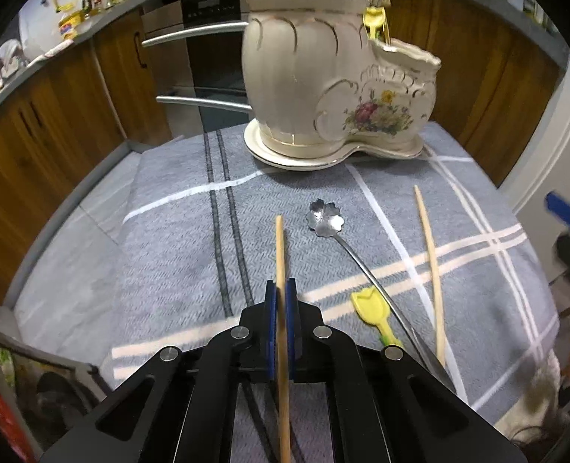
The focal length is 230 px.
[request] How far does the camera sit from the flower spoon near (325,214)?
[reply] roughly 0.167 m
[request] How far off is the grey cloth near (170,246) from whoever took this picture?
[reply] roughly 0.153 m
[request] Tell me the distance between the camera and the wooden chopstick near (280,246).
[reply] roughly 0.148 m
[request] Depth reading at the ceramic holder near (319,78)?
[reply] roughly 0.114 m
[request] Estimate, in the real 3D scene, the distance from the ceramic holder near (319,78) to the grey cloth near (170,246).
[reply] roughly 0.151 m
[request] Now find how far the flower spoon near (325,214) is from the yellow pick near (370,306).
[reply] roughly 0.073 m
